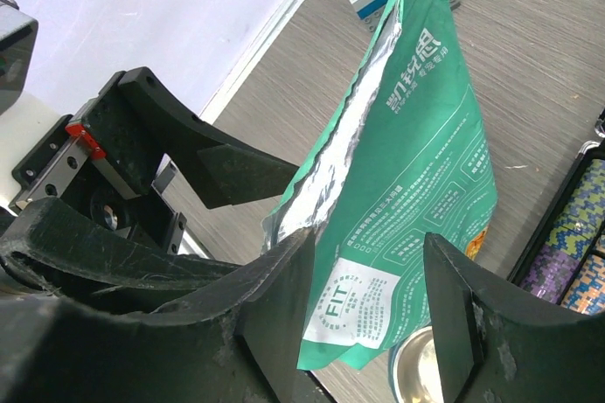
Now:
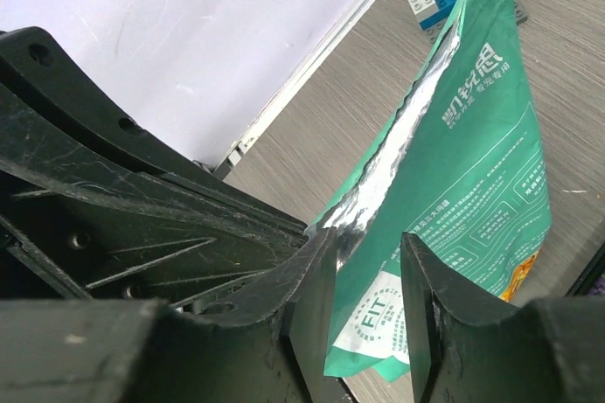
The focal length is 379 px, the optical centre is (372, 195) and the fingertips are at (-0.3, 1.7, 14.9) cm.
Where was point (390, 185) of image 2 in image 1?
[347, 174]
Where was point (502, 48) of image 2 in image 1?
[439, 33]
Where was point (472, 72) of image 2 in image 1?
[413, 57]
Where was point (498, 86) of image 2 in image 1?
[439, 70]
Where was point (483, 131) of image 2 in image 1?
[428, 114]
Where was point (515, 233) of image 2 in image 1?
[465, 211]
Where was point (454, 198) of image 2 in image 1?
[406, 182]
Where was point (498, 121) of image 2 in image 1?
[441, 104]
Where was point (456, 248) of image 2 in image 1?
[412, 231]
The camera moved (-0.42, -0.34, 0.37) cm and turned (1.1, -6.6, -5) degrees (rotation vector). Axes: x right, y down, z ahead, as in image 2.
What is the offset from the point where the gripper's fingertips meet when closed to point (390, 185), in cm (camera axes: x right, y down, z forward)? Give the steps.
Match in image 1: (347, 174)
Lens distortion: small
With the camera's turn undone = (347, 174) rotated by (-1.1, 6.6, 5) degrees = (392, 181)
Disparity in y = 181 - 185 = -4 px, too small to triangulate
Estimated depth ≈ 14.8 cm
Right of the camera = (x - centre x) × depth / focal length = (390 - 372) × 14.8 / 379 = 0.7 cm
Down from the camera = (y - centre y) × depth / focal length = (185 - 195) × 14.8 / 379 = -0.4 cm
Offset = (right, down, depth) - fingertips = (0.7, -0.4, 14.8) - (-0.3, 1.7, 14.9) = (1.0, -2.1, -0.1) cm
Would closing now pinch that exact spot? maybe
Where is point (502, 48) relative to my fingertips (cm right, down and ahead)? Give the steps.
Match in image 1: (439, 33)
Lens distortion: small
With the camera's turn undone = (439, 33) rotated by (-1.1, 6.6, 5) degrees = (498, 45)
Disparity in x = 498 - 502 = -4 px, too small to triangulate
Estimated depth ≈ 16.1 cm
Right of the camera = (x - centre x) × depth / focal length = (502 - 372) × 16.1 / 379 = 5.5 cm
Down from the camera = (y - centre y) × depth / focal length = (48 - 195) × 16.1 / 379 = -6.2 cm
Offset = (right, down, depth) - fingertips = (5.5, -6.2, 16.1) - (-0.3, 1.7, 14.9) = (5.8, -7.9, 1.2) cm
Would closing now pinch that exact spot? no
